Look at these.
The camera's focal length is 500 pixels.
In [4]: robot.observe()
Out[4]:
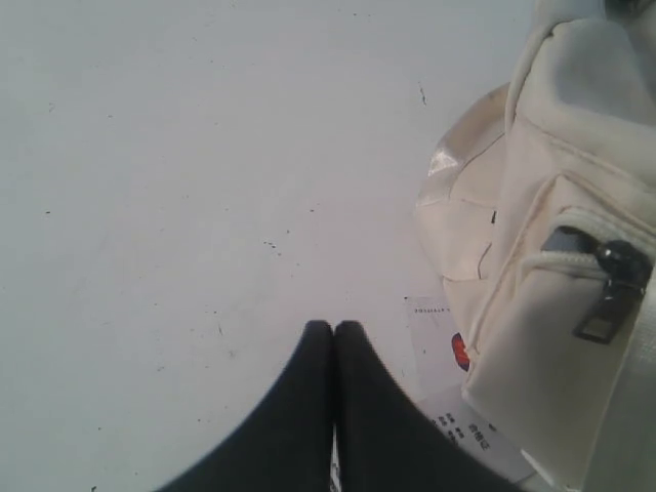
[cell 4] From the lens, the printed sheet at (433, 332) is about 10.8 inches away.
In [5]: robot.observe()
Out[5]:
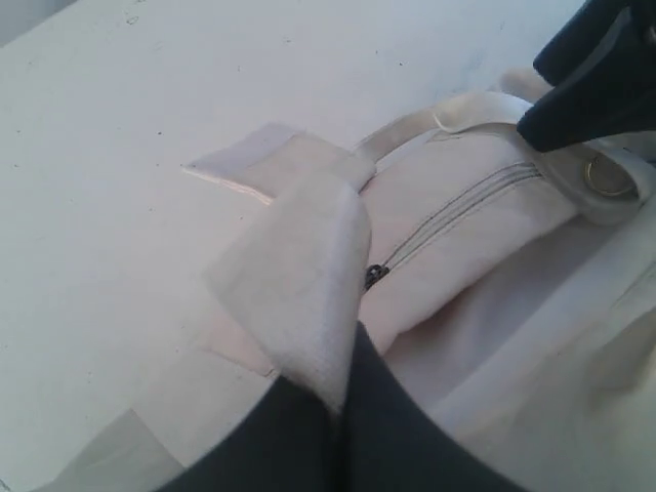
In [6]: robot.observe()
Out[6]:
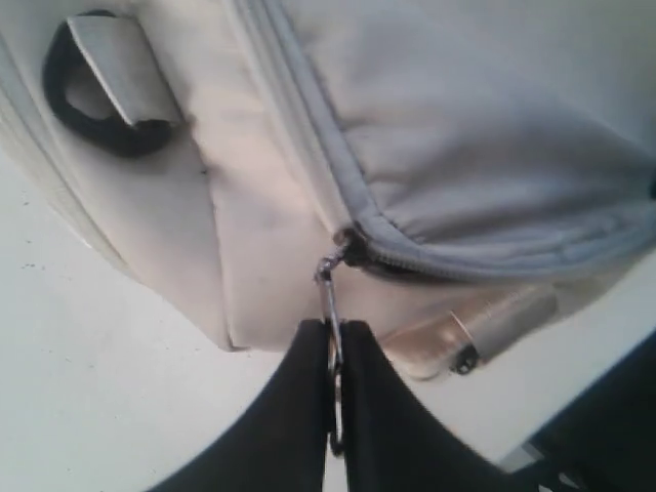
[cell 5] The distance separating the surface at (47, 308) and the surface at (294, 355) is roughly 11.2 inches.
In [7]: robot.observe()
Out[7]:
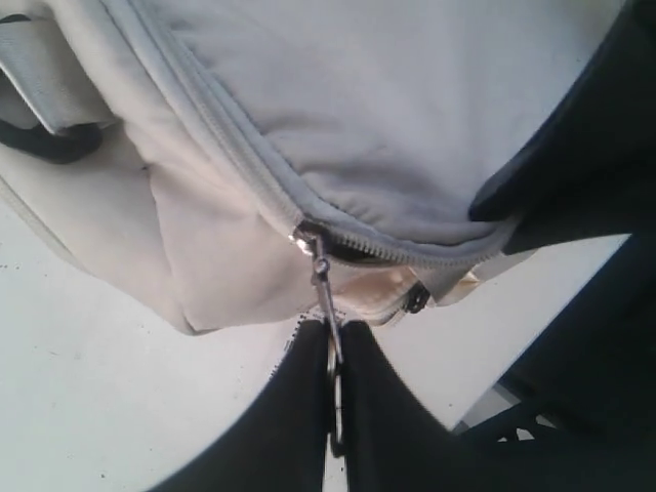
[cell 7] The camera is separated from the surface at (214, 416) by 14.1 inches.
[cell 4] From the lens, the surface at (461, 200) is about 11.1 inches away.
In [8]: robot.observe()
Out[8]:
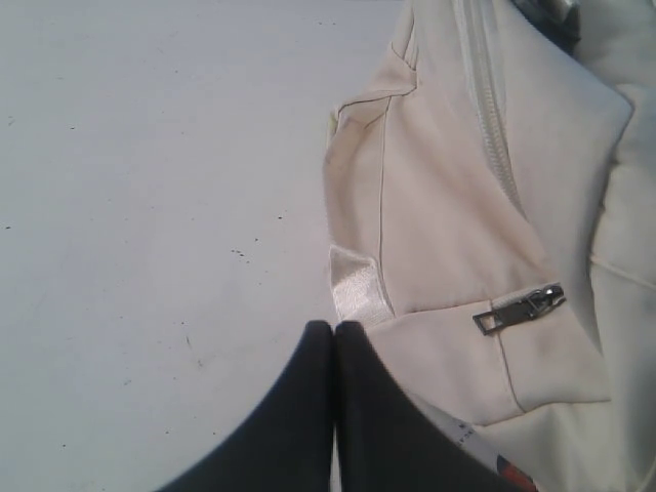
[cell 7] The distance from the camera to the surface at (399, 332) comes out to 14.4 inches.
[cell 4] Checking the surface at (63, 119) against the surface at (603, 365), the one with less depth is the surface at (603, 365).
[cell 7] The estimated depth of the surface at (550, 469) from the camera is 18.2 inches.
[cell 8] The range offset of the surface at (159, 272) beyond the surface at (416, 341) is 2.5 inches.
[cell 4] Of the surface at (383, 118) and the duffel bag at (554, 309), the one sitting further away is the surface at (383, 118).
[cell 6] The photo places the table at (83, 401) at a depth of 13.6 inches.
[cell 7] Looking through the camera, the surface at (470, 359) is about 14.5 inches away.
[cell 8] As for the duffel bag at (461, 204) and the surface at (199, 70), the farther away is the surface at (199, 70).
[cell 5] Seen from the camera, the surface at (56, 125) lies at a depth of 14.8 inches.
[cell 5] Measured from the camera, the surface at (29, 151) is 14.4 inches away.
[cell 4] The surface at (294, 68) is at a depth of 19.3 inches.
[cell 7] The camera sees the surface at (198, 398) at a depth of 14.1 inches.
